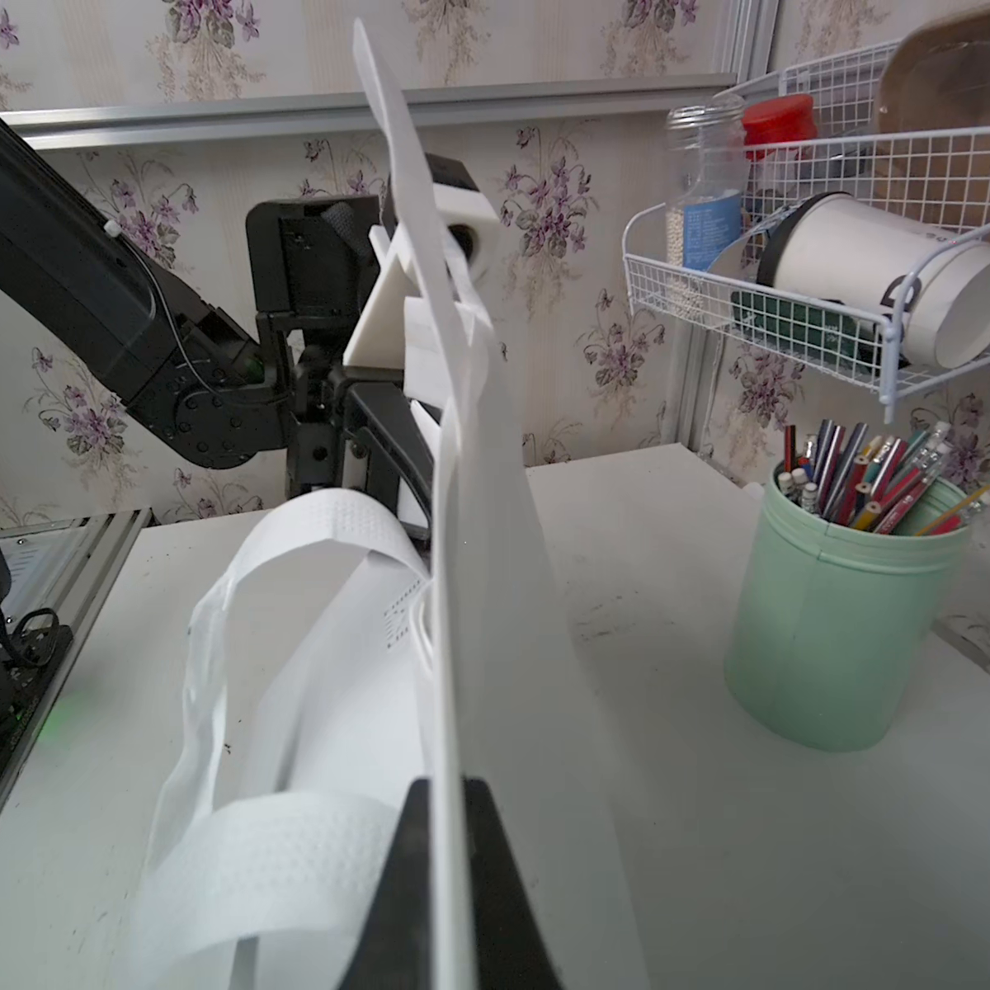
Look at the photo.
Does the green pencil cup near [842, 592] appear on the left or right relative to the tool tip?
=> right
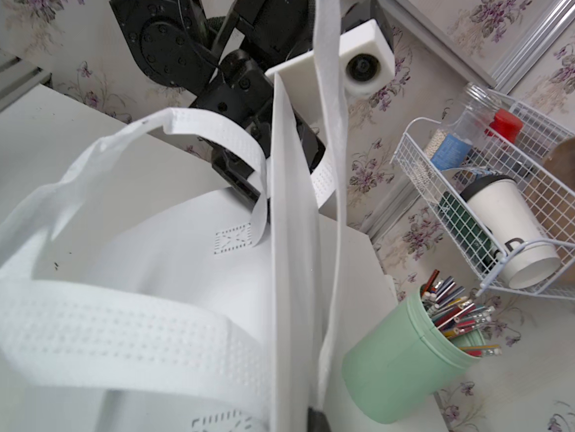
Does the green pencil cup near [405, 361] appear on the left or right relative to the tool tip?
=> right
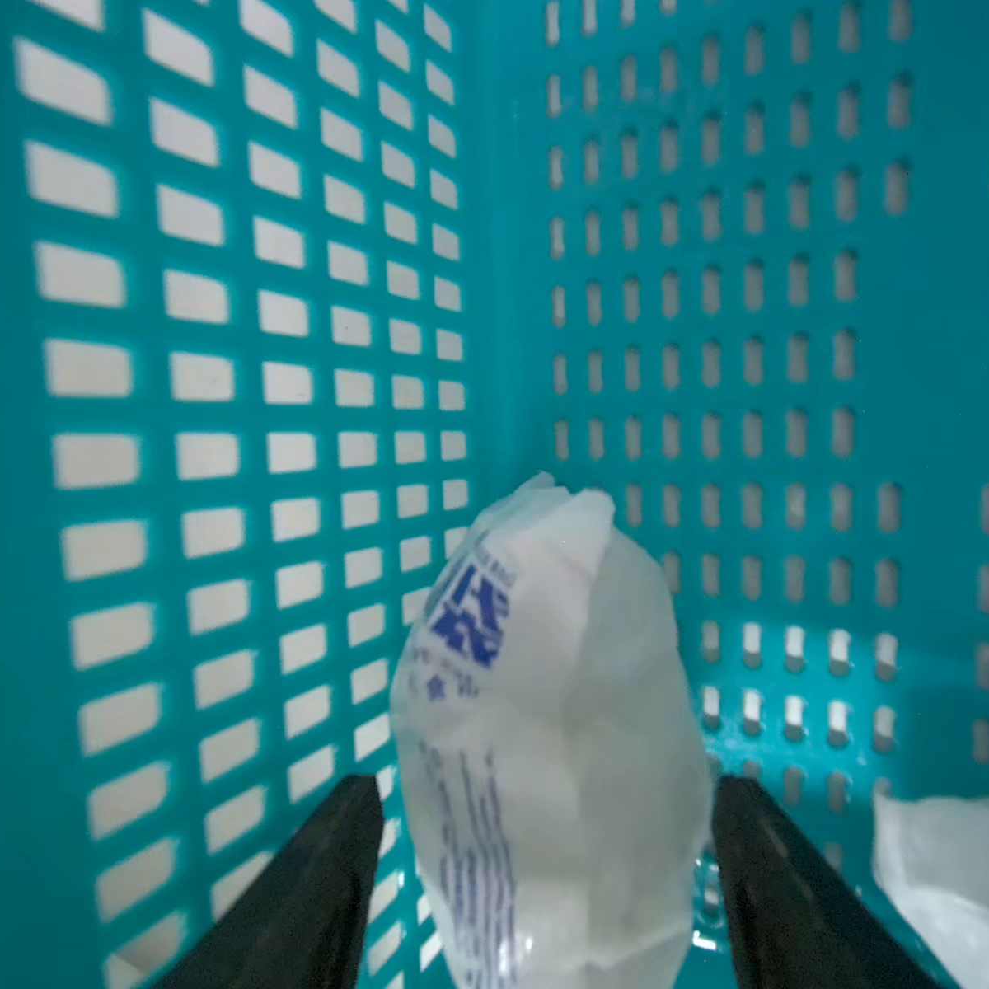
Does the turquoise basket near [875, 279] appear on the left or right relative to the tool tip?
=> right
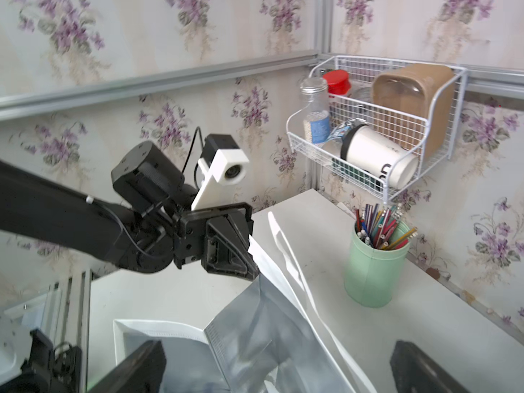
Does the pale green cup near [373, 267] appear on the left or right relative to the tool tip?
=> right
